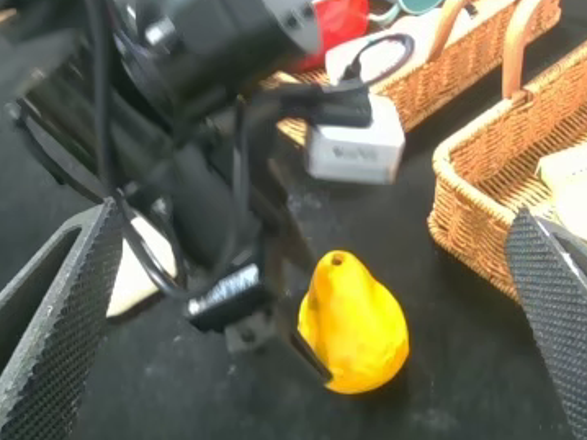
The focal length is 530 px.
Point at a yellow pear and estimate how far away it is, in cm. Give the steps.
Pixel: (352, 326)
Edges: (314, 268), (387, 383)
Apparent size = sqrt((387 - 314)**2 + (383 - 268)**2) = 136 px
Physical size ~ 7.8 cm
Distance from the camera = focal length * physical size / apparent size = 530 * 7.8 / 136 = 30.4 cm
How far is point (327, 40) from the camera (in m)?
0.516
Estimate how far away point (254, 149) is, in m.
0.233
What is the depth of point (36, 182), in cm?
51.3
